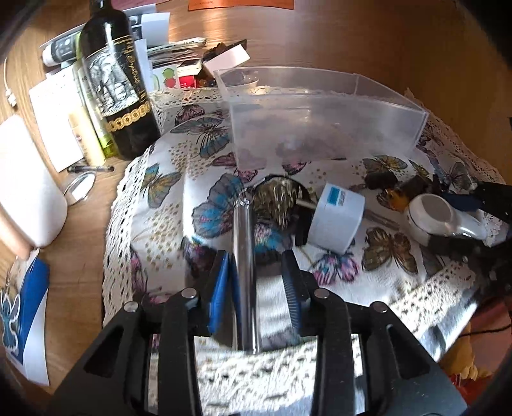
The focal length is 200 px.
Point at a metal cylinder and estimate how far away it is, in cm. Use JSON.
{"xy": [246, 328], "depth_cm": 8.8}
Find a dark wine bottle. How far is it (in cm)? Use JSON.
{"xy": [116, 103], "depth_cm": 16.0}
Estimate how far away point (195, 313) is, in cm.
6.6
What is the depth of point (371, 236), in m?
0.134
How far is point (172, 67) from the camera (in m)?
0.210
